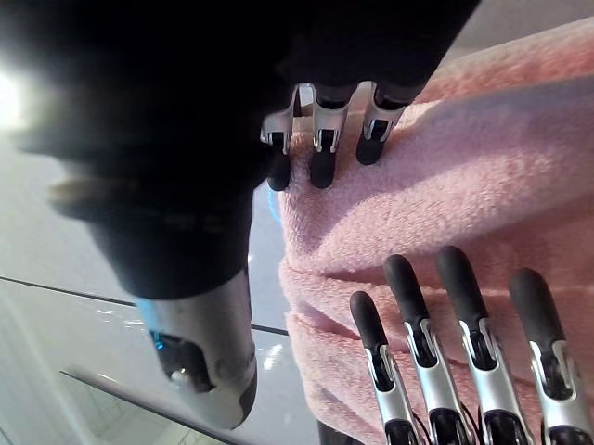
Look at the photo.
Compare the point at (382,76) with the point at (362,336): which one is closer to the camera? the point at (382,76)
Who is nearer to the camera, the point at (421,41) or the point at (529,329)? the point at (421,41)
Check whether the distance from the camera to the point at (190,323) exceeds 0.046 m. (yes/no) yes
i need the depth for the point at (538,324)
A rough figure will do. 0.12 m
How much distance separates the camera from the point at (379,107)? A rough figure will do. 0.12 m
